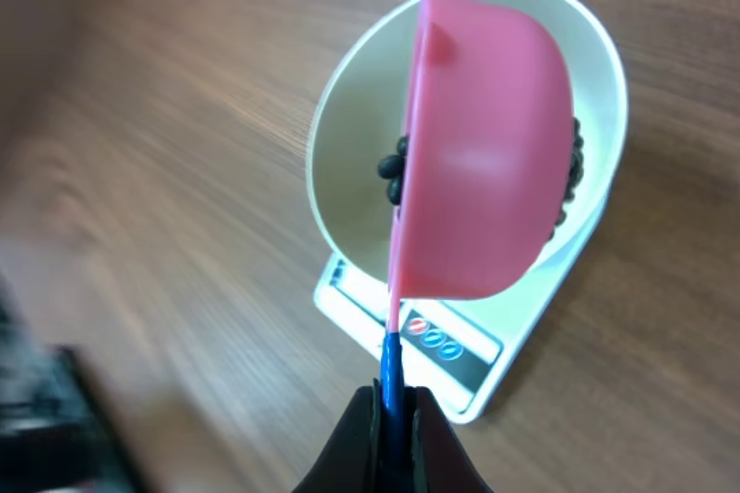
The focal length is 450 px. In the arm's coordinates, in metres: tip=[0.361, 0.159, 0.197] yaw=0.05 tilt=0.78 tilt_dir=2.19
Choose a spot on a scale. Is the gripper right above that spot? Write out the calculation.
Scale: pixel (462, 336)
Where the gripper would land: (555, 364)
Gap right in the picture ≈ -0.053 m
Gap up in the picture ≈ 0.017 m
Picture right, in the arm's axes = (cos(yaw), sin(yaw)) = (cos(0.05), sin(0.05)) = (0.999, 0.050)
Picture up, in the arm's axes = (-sin(yaw), cos(yaw)) = (-0.050, 0.999)
Move = gap right * picture right + gap up * picture up = -0.053 * (0.999, 0.050) + 0.017 * (-0.050, 0.999) = (-0.054, 0.014) m
New position = tip + move = (0.361, 0.159) + (-0.054, 0.014) = (0.307, 0.173) m
Length of the move = sqrt((-0.054)^2 + 0.014^2) = 0.056 m
Lined up (within 0.02 m)? 0.056 >= 0.02, so no
